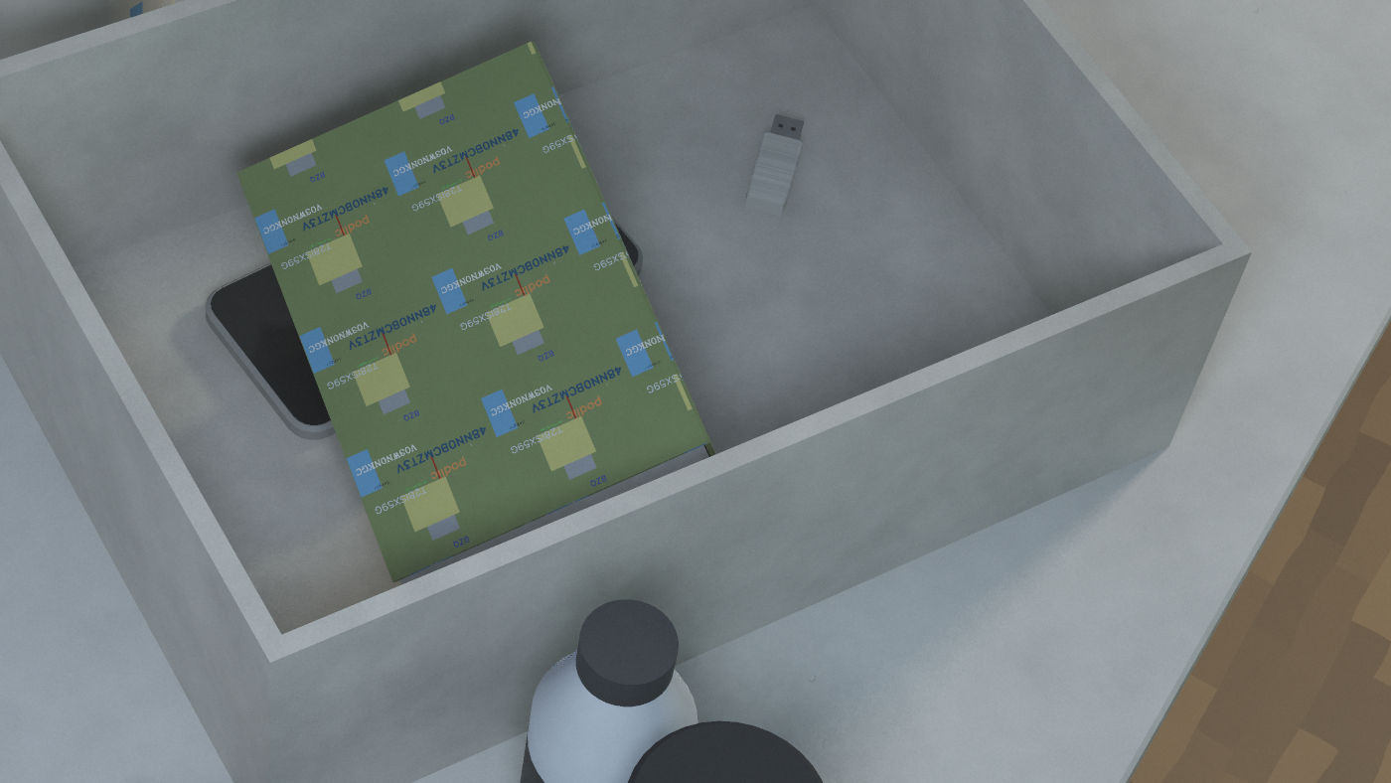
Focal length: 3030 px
1. Give me the range from the camera to the bottle at pixel x=607, y=699. Answer in cm.
91.0cm
2. How far into the scene is the surface at x=725, y=504, counting from the camera (cm)?
100.3cm
3. What's the depth to the surface at x=579, y=59 (cm)?
121.7cm
4. Could you estimate how much farther the surface at x=1202, y=30 is from the camera than the surface at x=770, y=502 (cm)?
27.9cm
5. How much distance separates the camera from the book at pixel x=471, y=315 (cm)?
105.7cm
